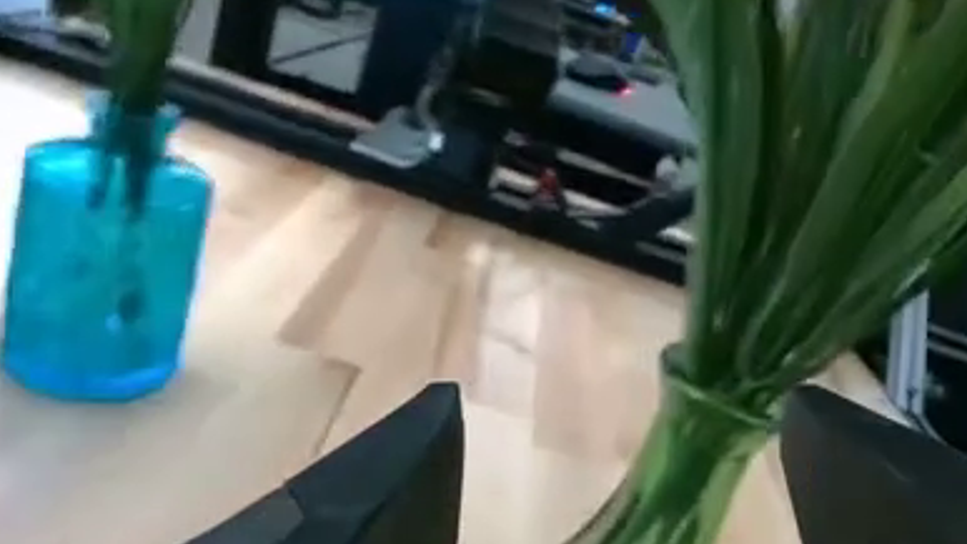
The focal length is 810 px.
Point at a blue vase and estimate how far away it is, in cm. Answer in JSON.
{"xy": [108, 239], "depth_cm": 28.2}
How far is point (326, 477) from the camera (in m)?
0.077
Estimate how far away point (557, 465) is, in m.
0.369
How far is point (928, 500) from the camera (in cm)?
7.2
